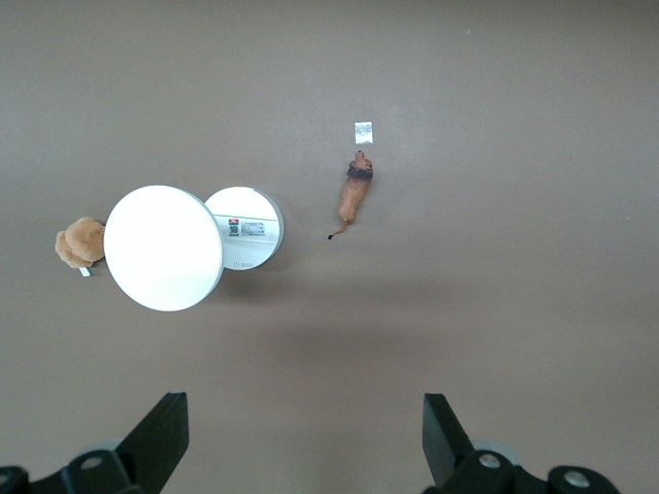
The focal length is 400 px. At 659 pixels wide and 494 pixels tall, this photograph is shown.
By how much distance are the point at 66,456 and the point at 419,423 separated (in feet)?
1.941

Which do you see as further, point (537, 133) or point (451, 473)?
point (537, 133)

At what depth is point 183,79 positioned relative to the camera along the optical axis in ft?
1.888

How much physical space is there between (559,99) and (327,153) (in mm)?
328

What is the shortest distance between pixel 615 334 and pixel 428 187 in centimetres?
35.4

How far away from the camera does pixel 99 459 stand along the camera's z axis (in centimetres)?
10.4

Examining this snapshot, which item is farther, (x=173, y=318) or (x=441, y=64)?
(x=173, y=318)

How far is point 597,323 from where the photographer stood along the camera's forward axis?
581 millimetres

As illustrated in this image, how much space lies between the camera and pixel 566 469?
99 millimetres

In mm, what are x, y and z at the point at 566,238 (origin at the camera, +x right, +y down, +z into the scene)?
(341, -12, 569)

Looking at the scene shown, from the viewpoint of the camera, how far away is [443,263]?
23.03 inches

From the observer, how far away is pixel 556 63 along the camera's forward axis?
0.540m

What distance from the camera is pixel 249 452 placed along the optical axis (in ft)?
2.117

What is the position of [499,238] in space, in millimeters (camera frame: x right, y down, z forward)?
(246, -12, 575)

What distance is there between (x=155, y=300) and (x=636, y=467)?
0.737 m

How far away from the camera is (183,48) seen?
1.869 feet

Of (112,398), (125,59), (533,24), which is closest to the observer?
(533,24)

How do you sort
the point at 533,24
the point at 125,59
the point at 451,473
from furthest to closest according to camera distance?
1. the point at 125,59
2. the point at 533,24
3. the point at 451,473

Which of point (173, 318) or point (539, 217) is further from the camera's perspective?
point (173, 318)

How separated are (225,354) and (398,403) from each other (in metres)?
0.282

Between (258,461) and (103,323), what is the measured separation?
1.097 feet

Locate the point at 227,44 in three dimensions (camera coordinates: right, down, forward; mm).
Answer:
(-144, -285, 565)

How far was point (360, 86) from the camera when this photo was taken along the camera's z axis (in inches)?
22.08
